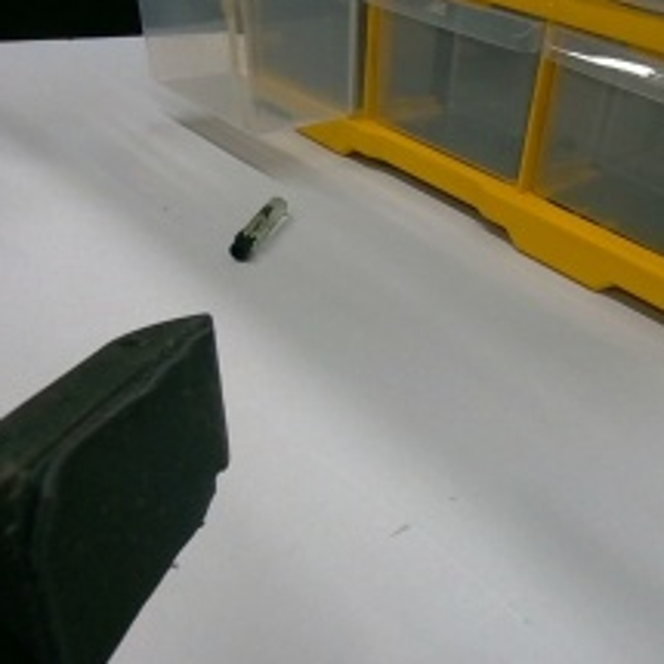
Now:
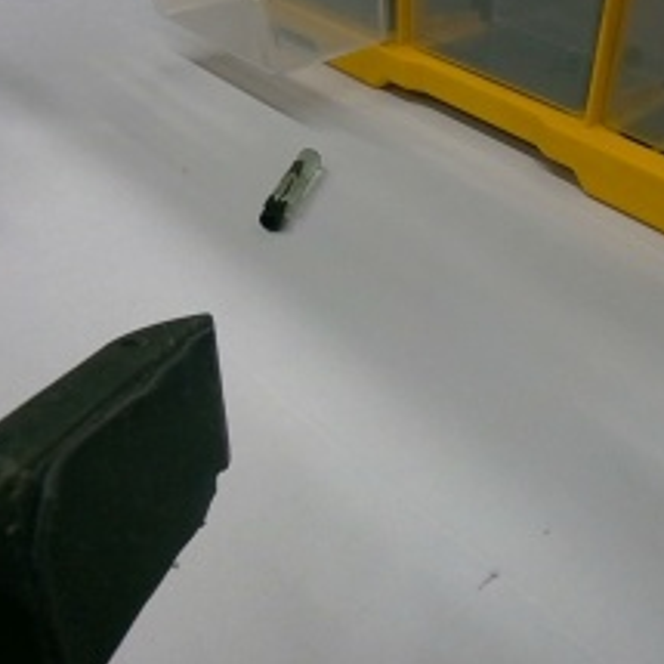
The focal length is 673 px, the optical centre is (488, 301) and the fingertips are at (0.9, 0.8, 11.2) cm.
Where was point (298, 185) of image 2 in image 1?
[266, 226]
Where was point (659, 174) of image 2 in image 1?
[576, 232]
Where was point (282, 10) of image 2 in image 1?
[263, 85]
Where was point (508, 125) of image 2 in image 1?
[453, 189]
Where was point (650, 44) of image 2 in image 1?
[580, 134]
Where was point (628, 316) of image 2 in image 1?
[542, 345]
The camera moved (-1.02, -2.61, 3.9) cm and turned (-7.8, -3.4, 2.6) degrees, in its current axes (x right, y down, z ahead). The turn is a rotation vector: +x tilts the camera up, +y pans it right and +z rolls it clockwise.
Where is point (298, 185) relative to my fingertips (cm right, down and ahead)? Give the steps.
In image 1: (266, 226)
Lens distortion: small
With the camera's turn undone = (266, 226) rotated by (7.8, 3.4, -2.6) degrees = (300, 143)
Shift in y = 143 - 185 = -42 px
Pixels from centre = 143 - 301 = -158 px
Depth = (focal length * move down - pixels from centre * move ahead) / shift = (673 * (-2.61) - (-158) * 3.9) / (-42) = (-1756.53 - (-616.2)) / (-42) = -1140.33 / (-42) = 27.2 cm
Right of the camera = (x - centre x) * depth / focal length = (298 - 488) * 27.2 / 673 = -7.7 cm
Down from the camera = (y - centre y) * depth / focal length = (185 - 301) * 27.2 / 673 = -4.7 cm
Offset = (right, down, depth) - fingertips = (-7.7, -4.7, 27.2) - (0.9, 0.8, 11.2) = (-8.6, -5.5, 16.0) cm
Between the fingers? no
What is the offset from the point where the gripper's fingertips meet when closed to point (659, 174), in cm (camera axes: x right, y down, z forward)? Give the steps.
In image 1: (576, 232)
Lens distortion: small
With the camera's turn undone = (576, 232) rotated by (7.8, 3.4, -2.6) degrees = (614, 131)
Shift in x = 614 - 659 = -45 px
Pixels from centre = 614 - 488 = 126 px
Depth = (focal length * move right - pixels from centre * move ahead) / shift = (673 * (-1.02) - 126 * 3.9) / (-45) = (-686.46 - 491.4) / (-45) = -1177.86 / (-45) = 26.2 cm
Right of the camera = (x - centre x) * depth / focal length = (659 - 488) * 26.2 / 673 = 6.7 cm
Down from the camera = (y - centre y) * depth / focal length = (174 - 301) * 26.2 / 673 = -4.9 cm
Offset = (right, down, depth) - fingertips = (6.7, -4.9, 26.2) - (0.9, 0.8, 11.2) = (5.8, -5.7, 15.0) cm
Between the fingers? no
